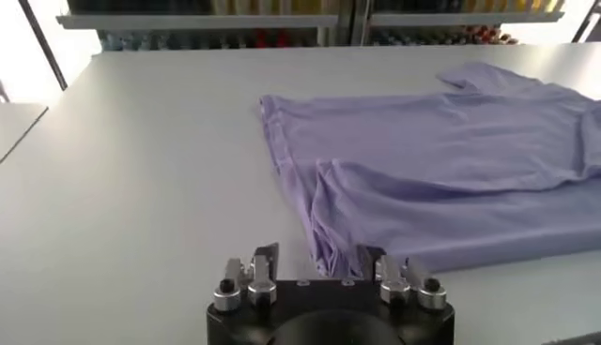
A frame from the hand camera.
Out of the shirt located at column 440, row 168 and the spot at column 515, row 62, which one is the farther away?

the spot at column 515, row 62

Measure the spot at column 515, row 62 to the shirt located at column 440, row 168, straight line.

0.487 m

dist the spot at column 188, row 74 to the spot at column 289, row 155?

0.286 m

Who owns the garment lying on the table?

Can't tell from the photo.

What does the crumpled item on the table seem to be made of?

Soft cloth.

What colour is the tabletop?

White or light grey.

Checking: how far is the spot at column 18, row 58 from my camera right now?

1.480 m

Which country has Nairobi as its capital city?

Kenya.

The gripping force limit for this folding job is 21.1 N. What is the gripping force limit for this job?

The gripping force limit is 21.1 N.

